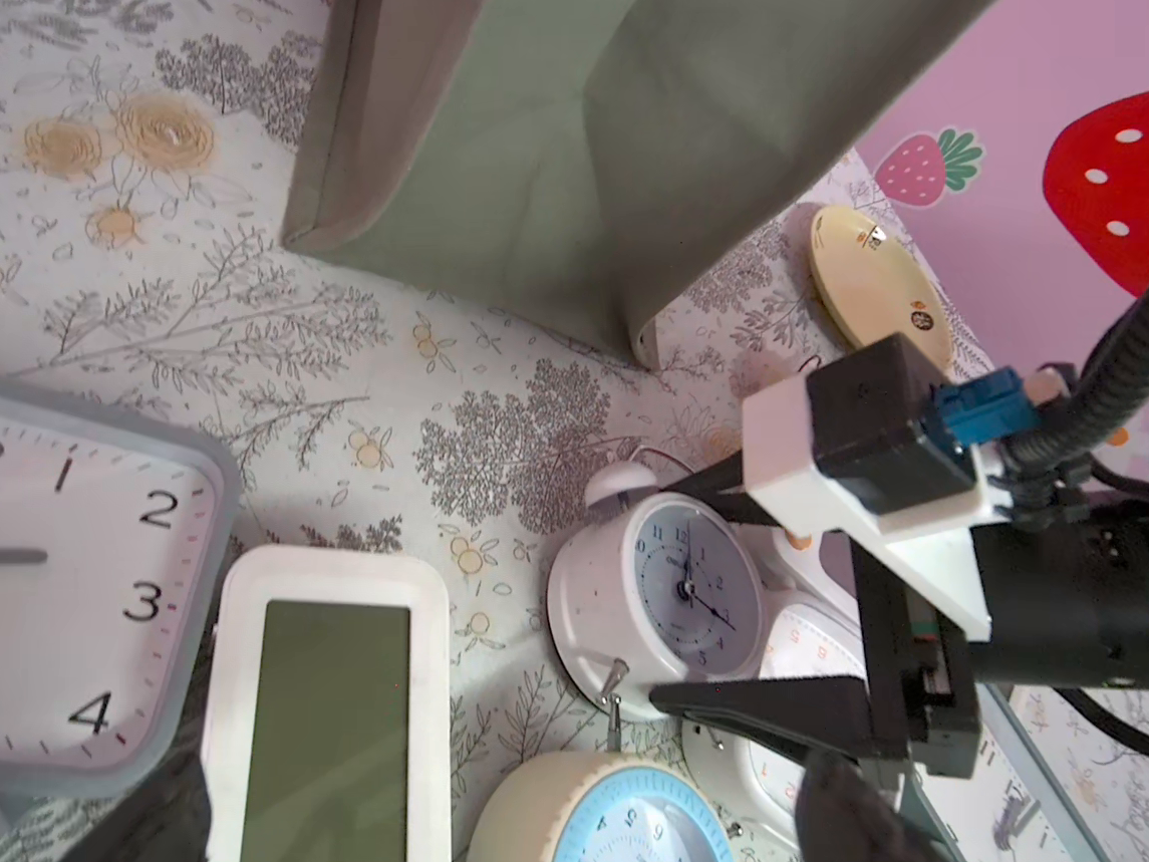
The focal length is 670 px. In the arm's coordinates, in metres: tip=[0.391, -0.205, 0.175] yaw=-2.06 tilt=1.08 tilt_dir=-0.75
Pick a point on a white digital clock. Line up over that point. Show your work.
White digital clock: pixel (321, 761)
Where the gripper would land: (332, 805)
Gap right in the image ≈ -0.005 m
Gap up in the image ≈ 0.010 m
Image right, in the arm's axes = (cos(yaw), sin(yaw)) = (cos(-2.06), sin(-2.06)) = (-0.470, -0.883)
Image up, in the arm's axes = (-sin(yaw), cos(yaw)) = (0.883, -0.470)
Move = gap right * image right + gap up * image up = -0.005 * (-0.470, -0.883) + 0.010 * (0.883, -0.470) = (0.011, 0.000) m
Goal = tip + move = (0.391, -0.205) + (0.011, 0.000) = (0.402, -0.205) m
Distance to move = sqrt(0.011^2 + 0.000^2) = 0.011 m
Lined up already (within 0.02 m)? 0.011 < 0.02, so yes
